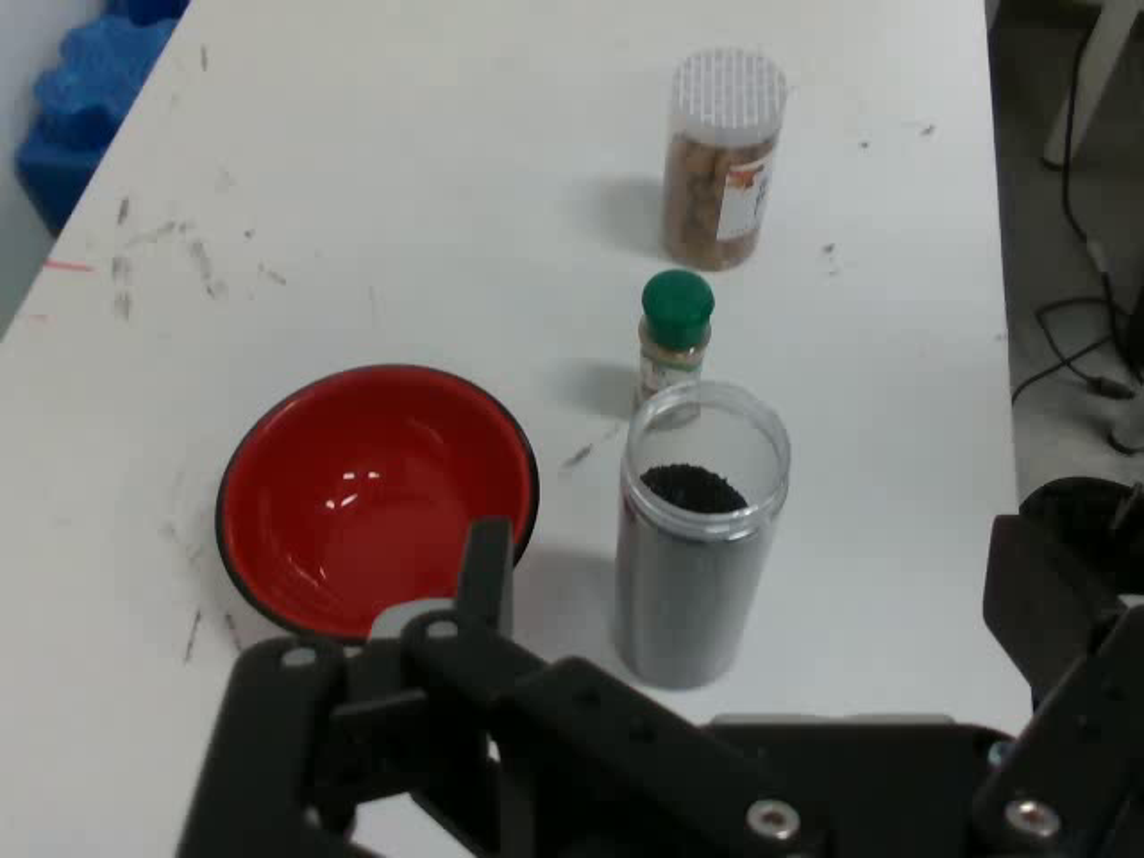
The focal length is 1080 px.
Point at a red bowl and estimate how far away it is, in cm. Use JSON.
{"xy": [354, 490], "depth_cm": 58.6}
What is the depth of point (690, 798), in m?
0.096
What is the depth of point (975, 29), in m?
0.801
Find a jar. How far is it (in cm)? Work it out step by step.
Pixel: (728, 90)
Endpoints: (715, 268), (732, 49)
Apparent size = √((732 − 715)² + (268 − 49)²) = 220 px
Physical size ≈ 12.9 cm
Depth = focal length × physical size / apparent size = 1080 × 12.9 / 220 = 63.3 cm
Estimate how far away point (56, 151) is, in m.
1.004
